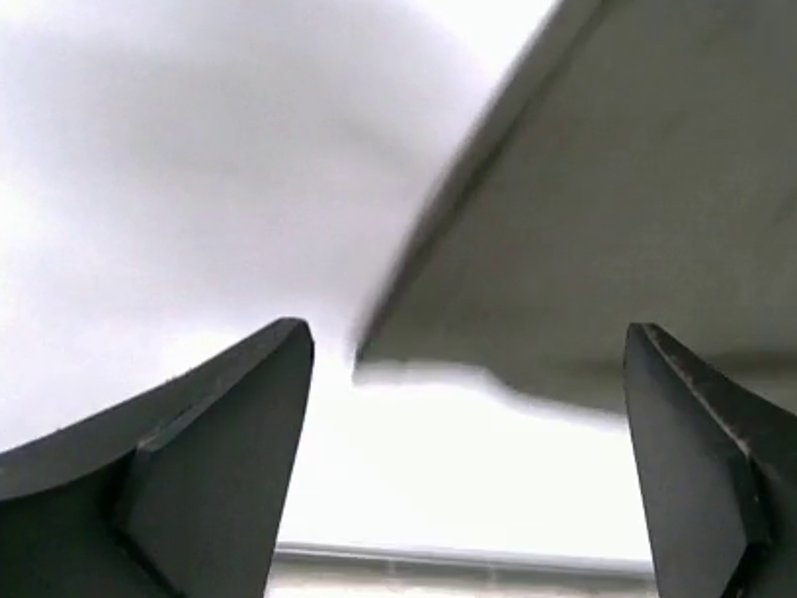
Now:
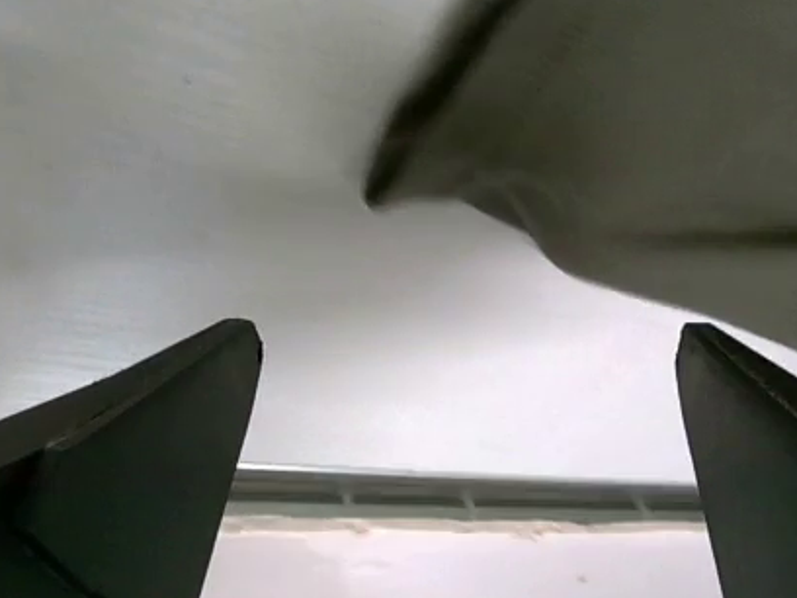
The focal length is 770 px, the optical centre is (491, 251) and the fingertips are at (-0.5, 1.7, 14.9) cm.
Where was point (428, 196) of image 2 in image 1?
[406, 362]
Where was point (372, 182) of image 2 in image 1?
[363, 344]
